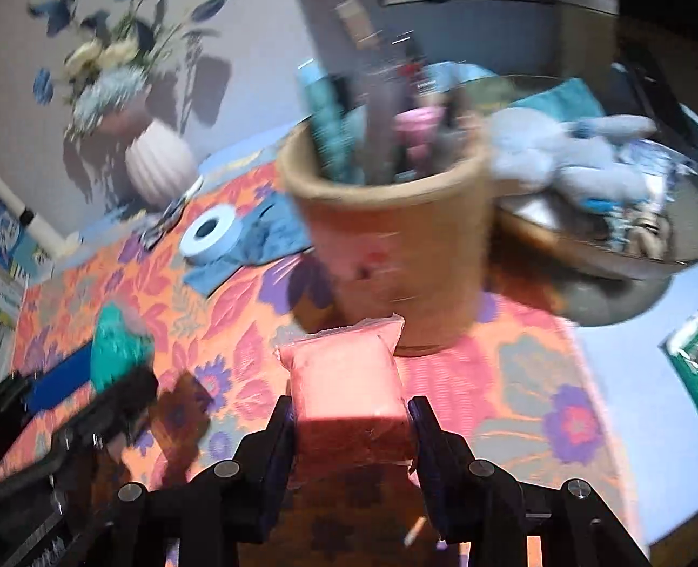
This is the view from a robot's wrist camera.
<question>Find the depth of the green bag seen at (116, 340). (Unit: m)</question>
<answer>0.115m</answer>
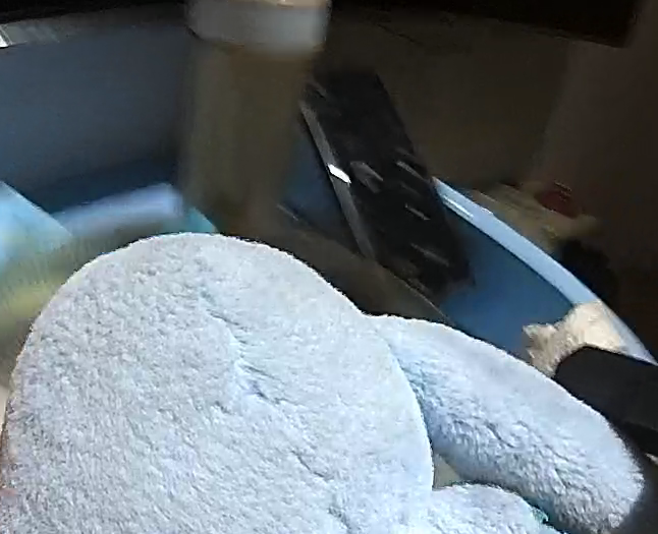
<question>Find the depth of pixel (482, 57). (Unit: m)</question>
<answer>0.812m</answer>
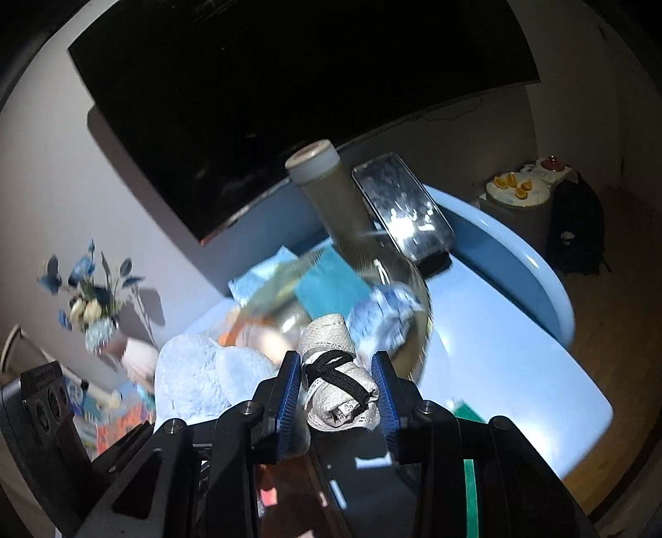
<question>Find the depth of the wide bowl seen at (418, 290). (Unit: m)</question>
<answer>0.250m</answer>
